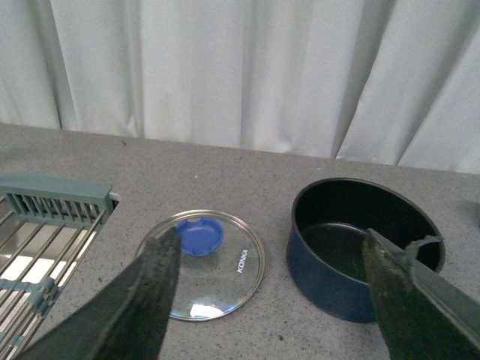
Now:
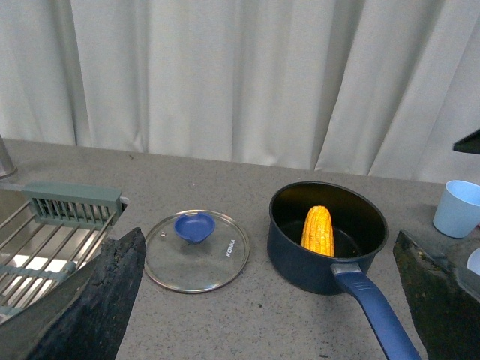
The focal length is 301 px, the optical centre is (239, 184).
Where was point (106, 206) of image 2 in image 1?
[93, 203]
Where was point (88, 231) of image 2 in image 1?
[75, 230]
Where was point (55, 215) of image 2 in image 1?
[36, 212]
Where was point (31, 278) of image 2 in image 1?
[5, 291]
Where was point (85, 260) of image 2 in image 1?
[68, 270]
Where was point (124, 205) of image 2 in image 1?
[115, 202]
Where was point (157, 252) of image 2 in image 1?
hidden
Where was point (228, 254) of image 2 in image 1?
[240, 270]
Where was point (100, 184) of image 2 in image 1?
[87, 176]
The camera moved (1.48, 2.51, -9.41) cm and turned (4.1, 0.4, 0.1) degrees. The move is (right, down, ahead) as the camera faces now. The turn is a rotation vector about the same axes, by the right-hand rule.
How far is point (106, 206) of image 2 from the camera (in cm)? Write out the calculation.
Match in image 1: (93, 203)
Lens distortion: small
Without the rotation = (93, 203) rotated by (-4.1, -0.4, -0.1) degrees = (89, 225)
Disparity in y = 225 - 206 = 19 px
Pixels from centre = 225 - 184 = 41 px
Depth = (focal length · move down - pixels from centre · move ahead) / disparity = (301 · 2.51 - 41 · (-9.41)) / 19 = (755.51 - (-385.81)) / 19 = 1141.32 / 19 = 60.1 cm
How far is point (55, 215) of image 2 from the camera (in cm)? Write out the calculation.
Match in image 1: (36, 212)
Lens distortion: small
Without the rotation = (36, 212) rotated by (-4.1, -0.4, -0.1) degrees = (31, 234)
Disparity in x = 31 - 55 = -24 px
Pixels from centre = 31 - 239 = -208 px
Depth = (focal length · move right - pixels from centre · move ahead) / disparity = (301 · 1.48 - (-208) · (-9.41)) / (-24) = (445.48 - 1957.28) / (-24) = -1511.8 / (-24) = 63.0 cm
